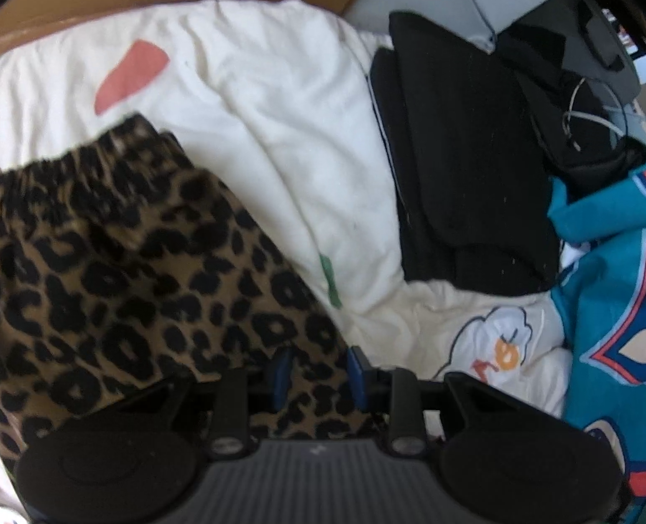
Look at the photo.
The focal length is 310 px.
Say which is more distant from the camera: the cream printed duvet at <279, 125> or the leopard-print garment at <125, 255>.
cream printed duvet
Camera-to-point at <530, 281> range in metres?
0.277
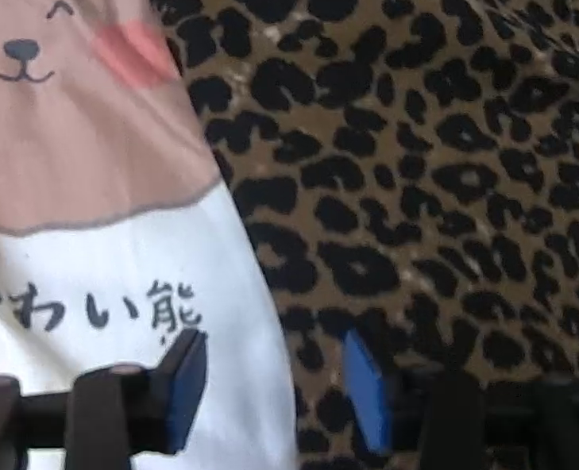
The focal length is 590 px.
Say which is more distant from the camera: the point at <534, 61> or the point at <279, 451>.
point at <534, 61>
Camera-to-leopard-print garment at <399, 58> range in metres?
0.236
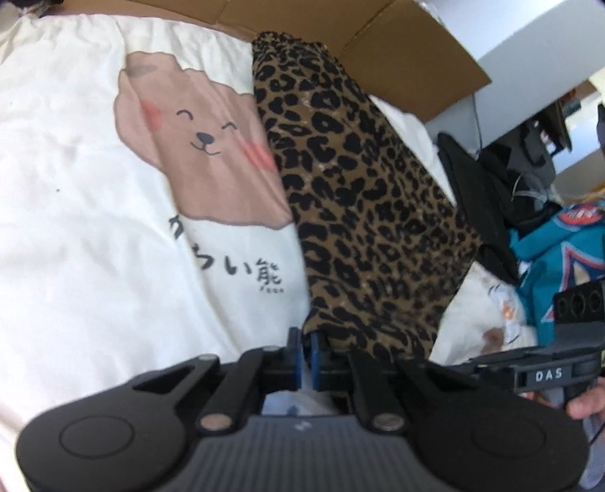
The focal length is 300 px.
Say which is more distant from the camera: the point at <365, 383> or the smiling bear at <195, 146>.
smiling bear at <195, 146>
Camera-to-leopard-print garment at <357, 193> range in metres?
0.267
